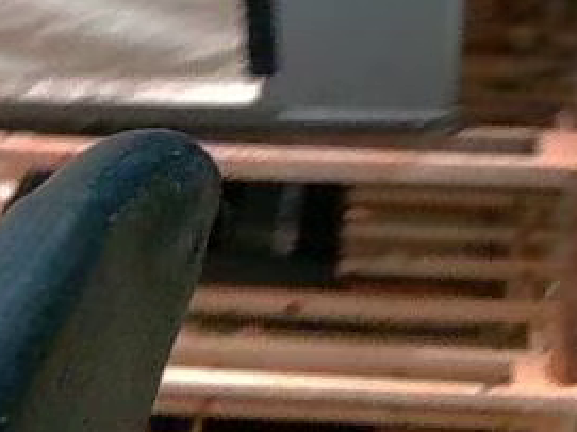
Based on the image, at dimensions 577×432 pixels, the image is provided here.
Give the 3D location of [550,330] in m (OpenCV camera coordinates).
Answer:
(0.170, 0.075, 0.552)

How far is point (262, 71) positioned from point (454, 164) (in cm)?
11.2

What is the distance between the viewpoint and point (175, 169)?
9.1 centimetres

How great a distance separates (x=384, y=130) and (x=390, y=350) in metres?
0.198

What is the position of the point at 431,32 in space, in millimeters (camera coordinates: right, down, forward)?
(71, -92, 417)

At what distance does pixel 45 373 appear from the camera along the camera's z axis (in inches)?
2.64

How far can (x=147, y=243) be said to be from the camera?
0.085m

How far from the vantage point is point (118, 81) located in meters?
0.449

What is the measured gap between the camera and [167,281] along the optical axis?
94 millimetres

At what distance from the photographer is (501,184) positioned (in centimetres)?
45.0

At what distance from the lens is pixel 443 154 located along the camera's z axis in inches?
17.68

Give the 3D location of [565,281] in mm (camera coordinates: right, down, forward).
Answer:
(165, 40, 502)

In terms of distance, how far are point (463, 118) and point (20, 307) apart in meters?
0.413

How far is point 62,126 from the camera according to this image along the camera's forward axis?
18.91 inches

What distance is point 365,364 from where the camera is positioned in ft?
1.970
